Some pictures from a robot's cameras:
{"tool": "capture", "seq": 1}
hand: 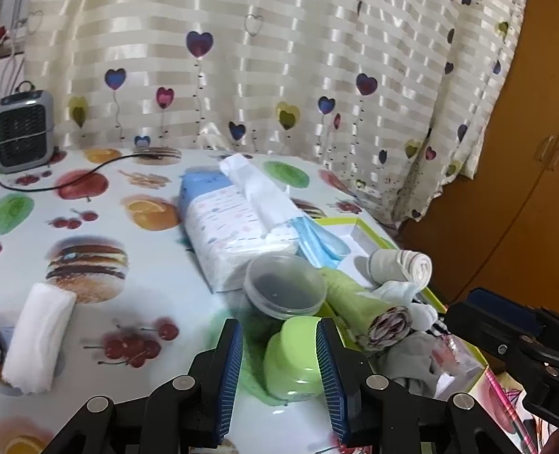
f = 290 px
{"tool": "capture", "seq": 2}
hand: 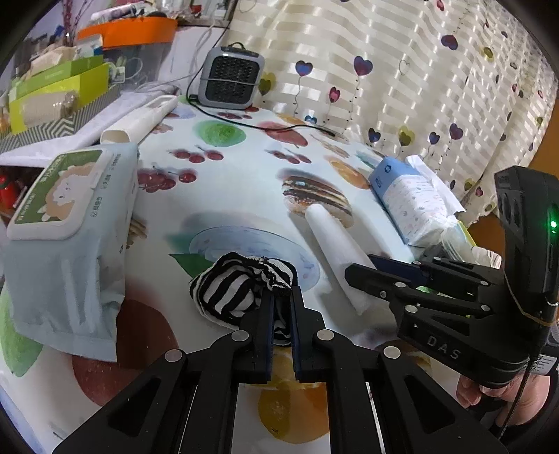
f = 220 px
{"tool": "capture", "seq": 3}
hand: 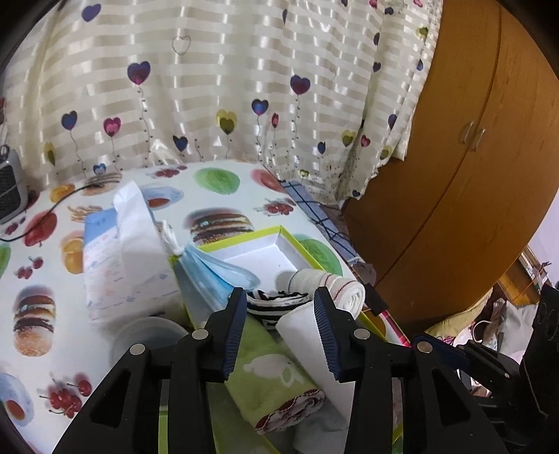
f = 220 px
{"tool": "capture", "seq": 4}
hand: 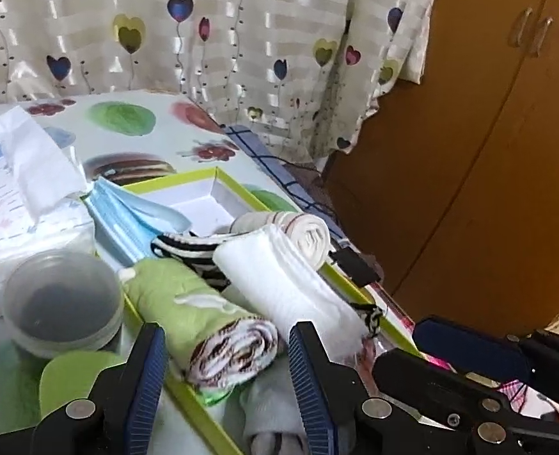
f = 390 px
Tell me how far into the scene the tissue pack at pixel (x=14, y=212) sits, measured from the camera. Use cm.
Around 19.7 centimeters.
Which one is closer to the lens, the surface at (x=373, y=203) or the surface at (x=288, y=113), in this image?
Closer: the surface at (x=288, y=113)
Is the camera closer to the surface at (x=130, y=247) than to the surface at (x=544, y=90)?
yes
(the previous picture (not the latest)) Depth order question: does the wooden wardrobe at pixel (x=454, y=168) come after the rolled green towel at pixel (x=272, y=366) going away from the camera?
yes
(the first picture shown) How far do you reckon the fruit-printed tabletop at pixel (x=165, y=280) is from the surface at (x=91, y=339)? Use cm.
roughly 9.7 centimeters
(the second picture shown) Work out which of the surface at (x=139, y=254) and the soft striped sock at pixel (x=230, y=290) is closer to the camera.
The soft striped sock at pixel (x=230, y=290).
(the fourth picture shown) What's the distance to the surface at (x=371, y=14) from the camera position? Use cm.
80.5 centimeters, roughly.
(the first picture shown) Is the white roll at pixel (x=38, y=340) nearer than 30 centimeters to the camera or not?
yes
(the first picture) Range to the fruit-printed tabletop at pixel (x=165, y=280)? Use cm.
Somewhere near 27.1 centimeters.
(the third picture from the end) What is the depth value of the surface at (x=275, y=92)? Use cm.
Maybe 48.6 centimeters.
